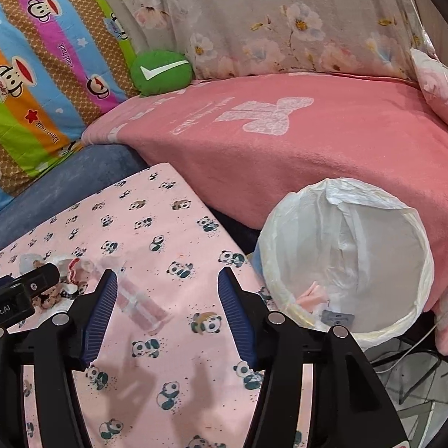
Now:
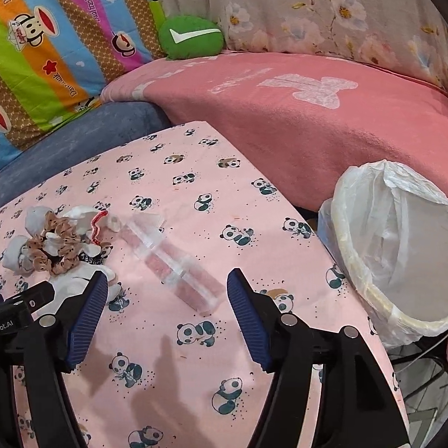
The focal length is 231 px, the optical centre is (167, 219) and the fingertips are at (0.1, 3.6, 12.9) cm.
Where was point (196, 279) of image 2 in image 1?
[144, 307]
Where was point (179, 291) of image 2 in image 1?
[133, 317]
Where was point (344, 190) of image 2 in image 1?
[275, 219]
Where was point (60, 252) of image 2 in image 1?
[46, 291]
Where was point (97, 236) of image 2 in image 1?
[74, 278]
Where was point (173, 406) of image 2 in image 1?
[130, 404]
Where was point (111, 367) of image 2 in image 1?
[87, 376]
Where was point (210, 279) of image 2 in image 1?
[156, 307]
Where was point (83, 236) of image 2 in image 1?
[63, 278]
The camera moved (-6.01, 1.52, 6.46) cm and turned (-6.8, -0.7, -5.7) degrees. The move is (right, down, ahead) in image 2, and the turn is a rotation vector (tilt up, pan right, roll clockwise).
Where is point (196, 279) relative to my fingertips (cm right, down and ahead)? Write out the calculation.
Same point in image 1: (144, 307)
Lens distortion: small
Corrected for the turn = (144, 307) rotated by (6.8, 0.7, 5.7) degrees = (141, 274)
Disparity in x = 141 - 196 = -55 px
Pixels from centre = 141 - 167 = -26 px
Depth = (focal length * move right - pixels from centre * move ahead) / disparity = (231 * (-6.01) - (-26) * 6.46) / (-55) = (-1388.31 - (-167.96)) / (-55) = -1220.35 / (-55) = 22.2 cm
Right of the camera ≈ 2.9 cm
Down from the camera ≈ 5.9 cm
Offset = (right, down, depth) - fingertips = (2.9, 5.9, 22.2) - (0.1, 3.6, 12.9) = (2.8, 2.3, 9.3) cm
Between the fingers? no
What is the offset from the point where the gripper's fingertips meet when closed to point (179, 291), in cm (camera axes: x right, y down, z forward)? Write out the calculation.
Same point in image 1: (133, 317)
Lens distortion: too large to triangulate
Depth ≈ 21.5 cm
Right of the camera ≈ 1.2 cm
Down from the camera ≈ 6.9 cm
Offset = (right, down, depth) - fingertips = (1.2, 6.9, 21.5) - (0.1, 3.6, 12.9) = (1.1, 3.3, 8.6) cm
Between the fingers? no
